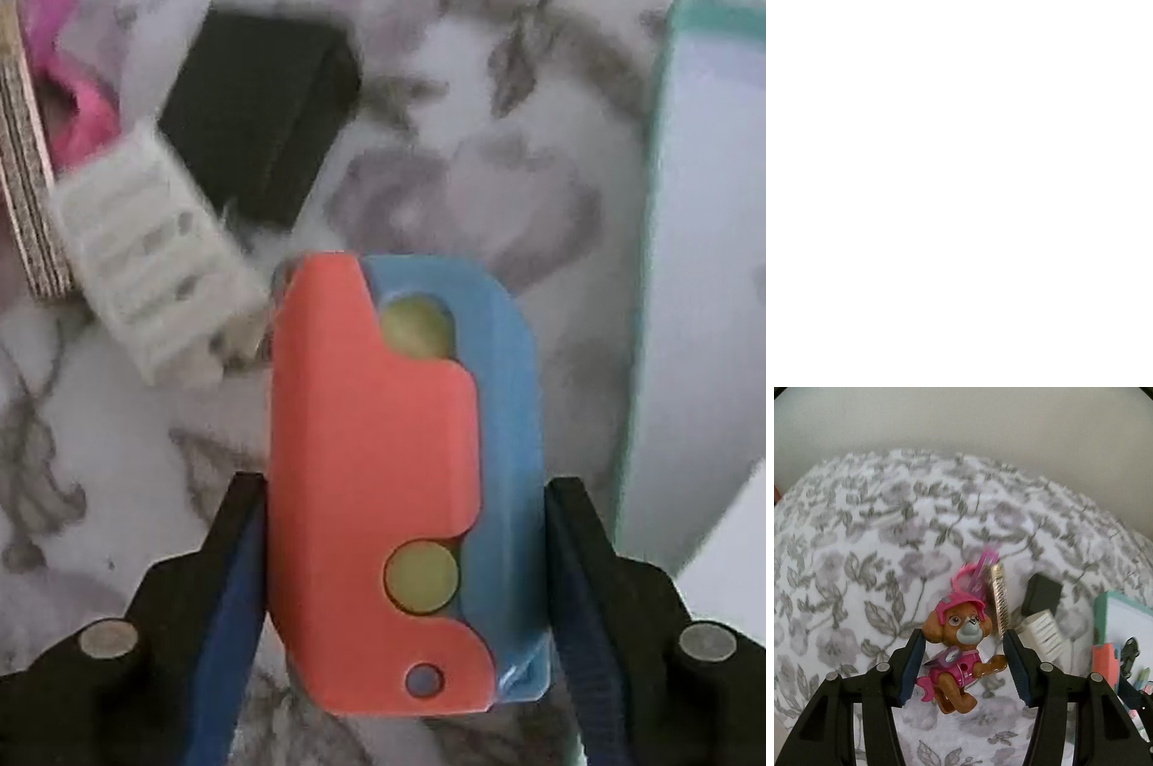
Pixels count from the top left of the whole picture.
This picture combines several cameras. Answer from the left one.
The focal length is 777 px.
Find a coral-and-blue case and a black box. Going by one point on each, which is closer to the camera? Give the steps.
Coral-and-blue case: pixel (397, 486), depth ≈ 10.0 cm
Black box: pixel (257, 107), depth ≈ 18.1 cm
Depths: 10.0 < 18.1
Closer: coral-and-blue case
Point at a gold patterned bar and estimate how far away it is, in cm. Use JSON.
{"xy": [18, 158], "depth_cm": 17.9}
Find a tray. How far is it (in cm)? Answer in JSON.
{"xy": [687, 183], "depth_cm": 18.4}
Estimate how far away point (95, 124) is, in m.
0.204
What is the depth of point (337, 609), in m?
0.095
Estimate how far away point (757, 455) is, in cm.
15.8
